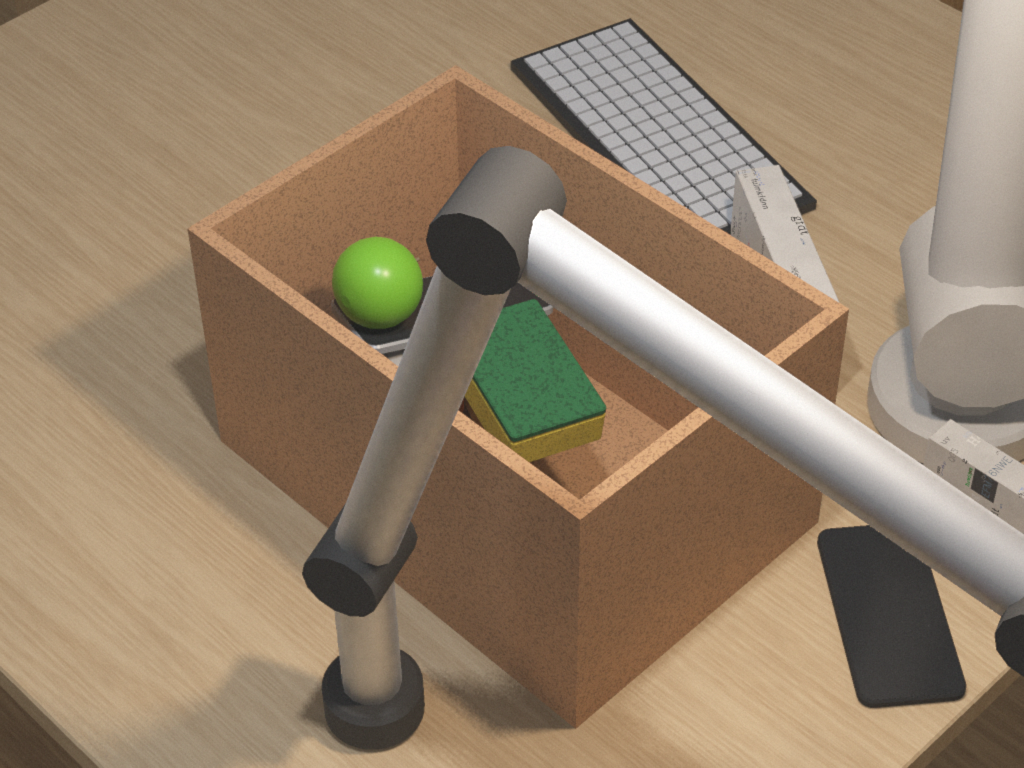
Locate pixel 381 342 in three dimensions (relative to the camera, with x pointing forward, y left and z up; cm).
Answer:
(152.1, 9.3, 3.0)

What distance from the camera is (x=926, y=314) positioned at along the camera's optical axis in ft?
5.029

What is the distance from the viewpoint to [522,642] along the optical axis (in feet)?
4.742

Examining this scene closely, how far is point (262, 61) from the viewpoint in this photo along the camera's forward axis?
197.8 centimetres

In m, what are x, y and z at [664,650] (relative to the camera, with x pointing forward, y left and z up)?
(1.497, -0.107, -0.187)

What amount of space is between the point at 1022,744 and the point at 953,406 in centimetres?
94.3

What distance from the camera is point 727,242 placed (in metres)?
1.471

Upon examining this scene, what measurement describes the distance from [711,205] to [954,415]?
31.4 centimetres

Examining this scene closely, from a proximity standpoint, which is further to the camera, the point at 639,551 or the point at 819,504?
the point at 819,504

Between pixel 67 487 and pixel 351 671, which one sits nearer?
pixel 351 671

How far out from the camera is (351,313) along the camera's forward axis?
1513 mm

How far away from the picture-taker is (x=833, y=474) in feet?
3.456

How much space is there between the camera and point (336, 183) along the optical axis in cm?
156.3

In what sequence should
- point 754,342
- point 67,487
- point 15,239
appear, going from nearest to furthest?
point 754,342 → point 67,487 → point 15,239

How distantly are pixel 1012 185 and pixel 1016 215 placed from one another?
0.094 ft

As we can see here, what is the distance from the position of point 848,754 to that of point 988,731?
1059 mm

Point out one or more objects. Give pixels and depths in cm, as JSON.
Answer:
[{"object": "phone", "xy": [889, 620], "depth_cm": 150.8}, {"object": "keyboard", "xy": [648, 118], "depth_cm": 188.9}]

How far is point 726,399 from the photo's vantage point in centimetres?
105.8
